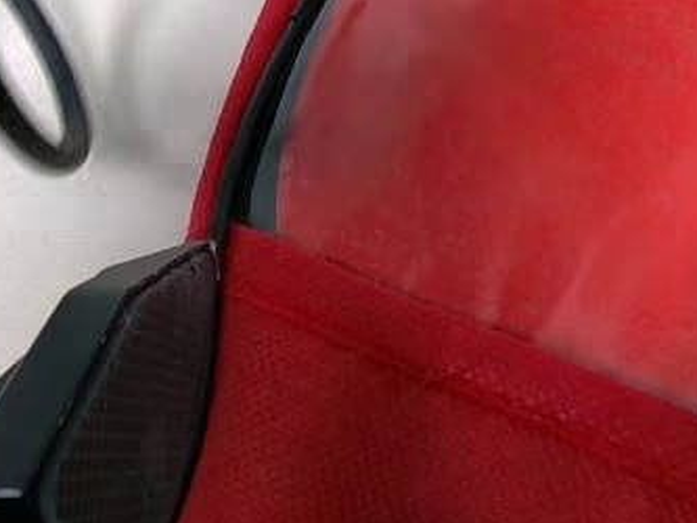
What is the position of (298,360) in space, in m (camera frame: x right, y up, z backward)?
(-0.006, -0.012, -0.102)

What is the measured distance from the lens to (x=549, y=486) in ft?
0.307

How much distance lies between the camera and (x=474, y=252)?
0.346 feet

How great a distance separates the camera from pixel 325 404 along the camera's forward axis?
10.0cm

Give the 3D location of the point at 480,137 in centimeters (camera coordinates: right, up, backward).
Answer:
(1.8, 1.7, -11.0)

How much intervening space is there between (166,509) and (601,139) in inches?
2.75

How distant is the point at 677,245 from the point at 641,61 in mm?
27

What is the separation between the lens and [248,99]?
114mm

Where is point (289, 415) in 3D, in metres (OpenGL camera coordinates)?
(-0.007, -0.018, -0.099)

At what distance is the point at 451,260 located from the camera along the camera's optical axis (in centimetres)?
10.5

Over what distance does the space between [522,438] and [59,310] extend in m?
0.052

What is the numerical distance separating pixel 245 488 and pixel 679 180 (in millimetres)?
66

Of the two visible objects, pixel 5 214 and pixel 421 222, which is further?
pixel 5 214

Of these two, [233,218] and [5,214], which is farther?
[5,214]

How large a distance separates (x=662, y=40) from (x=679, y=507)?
0.061 meters

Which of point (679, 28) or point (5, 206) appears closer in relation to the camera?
point (679, 28)

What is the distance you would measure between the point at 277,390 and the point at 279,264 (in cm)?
1.6

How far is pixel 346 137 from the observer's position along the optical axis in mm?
112

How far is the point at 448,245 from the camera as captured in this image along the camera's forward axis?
0.106 meters

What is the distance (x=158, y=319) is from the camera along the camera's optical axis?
0.082 meters

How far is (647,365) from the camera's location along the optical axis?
97 mm
